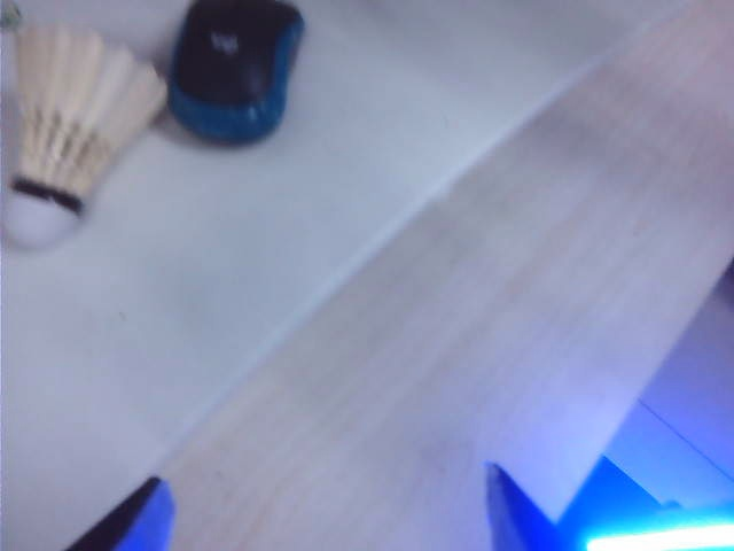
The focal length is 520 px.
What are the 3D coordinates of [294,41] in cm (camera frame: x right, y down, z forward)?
(-4.0, -11.4, 25.5)

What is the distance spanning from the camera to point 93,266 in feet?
0.737

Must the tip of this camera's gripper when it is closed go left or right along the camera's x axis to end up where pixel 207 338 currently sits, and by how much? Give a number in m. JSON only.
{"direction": "left", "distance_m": 0.062}

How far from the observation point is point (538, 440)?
0.906ft

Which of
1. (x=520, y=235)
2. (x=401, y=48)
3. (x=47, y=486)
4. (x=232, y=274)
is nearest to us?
(x=47, y=486)

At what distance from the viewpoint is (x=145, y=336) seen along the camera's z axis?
216 mm

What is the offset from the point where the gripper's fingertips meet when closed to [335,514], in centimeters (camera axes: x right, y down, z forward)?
(-1.1, 7.6, 15.6)

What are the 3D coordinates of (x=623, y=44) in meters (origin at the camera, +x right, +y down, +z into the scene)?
(0.150, -0.142, 0.319)

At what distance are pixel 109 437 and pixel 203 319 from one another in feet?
0.184

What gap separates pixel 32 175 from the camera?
207mm

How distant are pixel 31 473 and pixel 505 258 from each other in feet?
0.833

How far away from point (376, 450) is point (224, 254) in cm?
12.3

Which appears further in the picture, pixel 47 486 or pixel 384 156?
pixel 384 156

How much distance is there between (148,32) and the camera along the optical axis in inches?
10.95

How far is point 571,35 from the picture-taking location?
1.034 feet

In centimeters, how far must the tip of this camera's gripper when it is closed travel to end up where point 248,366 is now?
12.9

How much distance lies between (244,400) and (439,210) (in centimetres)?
16.0

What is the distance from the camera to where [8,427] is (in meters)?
0.197

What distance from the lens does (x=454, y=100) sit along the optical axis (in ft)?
0.935

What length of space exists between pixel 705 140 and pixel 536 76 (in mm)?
163

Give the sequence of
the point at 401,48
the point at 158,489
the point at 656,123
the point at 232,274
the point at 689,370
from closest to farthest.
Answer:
the point at 158,489 → the point at 232,274 → the point at 401,48 → the point at 656,123 → the point at 689,370

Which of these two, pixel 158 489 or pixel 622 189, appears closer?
pixel 158 489

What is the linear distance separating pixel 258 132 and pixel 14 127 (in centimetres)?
11.6

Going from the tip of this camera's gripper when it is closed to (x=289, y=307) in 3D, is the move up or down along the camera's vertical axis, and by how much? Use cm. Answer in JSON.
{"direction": "up", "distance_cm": 2.5}

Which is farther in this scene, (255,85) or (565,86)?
(565,86)

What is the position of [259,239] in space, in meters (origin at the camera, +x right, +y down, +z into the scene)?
(-0.054, -0.017, 0.239)

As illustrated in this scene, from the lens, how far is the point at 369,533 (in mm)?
249
